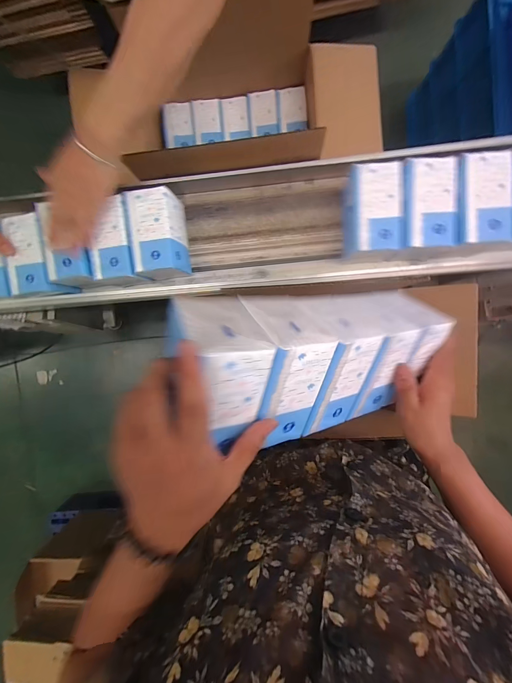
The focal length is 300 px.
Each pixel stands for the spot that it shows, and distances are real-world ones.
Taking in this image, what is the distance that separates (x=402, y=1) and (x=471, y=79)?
0.589 metres

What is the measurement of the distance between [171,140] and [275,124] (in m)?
0.228

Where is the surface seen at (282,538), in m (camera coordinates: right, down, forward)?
(0.022, 0.165, 0.253)

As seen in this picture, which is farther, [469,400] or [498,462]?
[498,462]

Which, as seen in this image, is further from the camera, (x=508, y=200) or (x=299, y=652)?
(x=508, y=200)

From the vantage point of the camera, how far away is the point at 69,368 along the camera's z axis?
4.782 ft

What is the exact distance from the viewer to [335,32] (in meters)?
1.247

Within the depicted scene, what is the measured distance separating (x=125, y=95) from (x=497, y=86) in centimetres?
100.1

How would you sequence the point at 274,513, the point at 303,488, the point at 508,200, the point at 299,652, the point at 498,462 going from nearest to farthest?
the point at 299,652
the point at 274,513
the point at 303,488
the point at 508,200
the point at 498,462

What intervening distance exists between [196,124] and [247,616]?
0.813m

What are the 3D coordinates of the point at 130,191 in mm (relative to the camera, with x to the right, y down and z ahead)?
(-184, -219, 441)

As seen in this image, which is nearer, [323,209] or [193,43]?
[193,43]

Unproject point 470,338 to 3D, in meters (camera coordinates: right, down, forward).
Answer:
(0.372, -0.004, 0.523)

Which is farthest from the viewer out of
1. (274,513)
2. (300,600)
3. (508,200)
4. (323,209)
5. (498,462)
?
(498,462)

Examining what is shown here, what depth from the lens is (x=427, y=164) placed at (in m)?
0.406

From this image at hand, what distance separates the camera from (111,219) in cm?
44.6

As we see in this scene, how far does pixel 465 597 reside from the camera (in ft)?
0.677

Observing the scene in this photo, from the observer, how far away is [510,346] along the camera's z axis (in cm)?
130.0

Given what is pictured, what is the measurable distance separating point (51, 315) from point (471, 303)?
0.915m

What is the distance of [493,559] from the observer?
32.1cm

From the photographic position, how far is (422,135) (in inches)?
47.02

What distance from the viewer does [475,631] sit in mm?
192

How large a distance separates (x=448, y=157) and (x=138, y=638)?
24.75 inches
